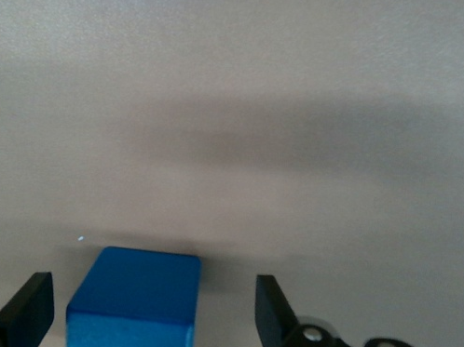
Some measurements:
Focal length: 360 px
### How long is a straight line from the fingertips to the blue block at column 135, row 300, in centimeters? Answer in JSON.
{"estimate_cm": 2.6}

